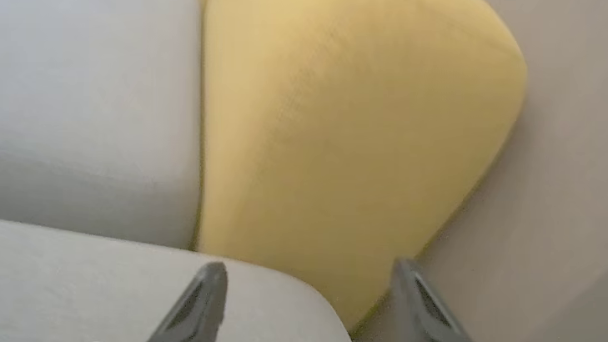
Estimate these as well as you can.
Q: How far does the camera sit from the spot at <544, 20>? In centimetres, please. Tell me briefly.
A: Around 55.2 centimeters.
Q: Camera distance of the yellow backrest cushion at pixel <337, 117>? In centimetres, please. Tell me briefly.
A: 45.0 centimeters, roughly.
Q: Distance of the spot at <211, 178> from the lens? In centimetres, please. Tell me briefly.
A: I'd estimate 59.5 centimeters.
Q: Distance from the yellow backrest cushion at pixel <337, 117> to the spot at <62, 180>? In centimetres, please. Tell me briefly.
A: Close to 33.7 centimeters.
Q: How much distance separates the camera from the spot at <62, 180>? In centimetres, please. Tell me briefly.
A: Approximately 49.7 centimeters.
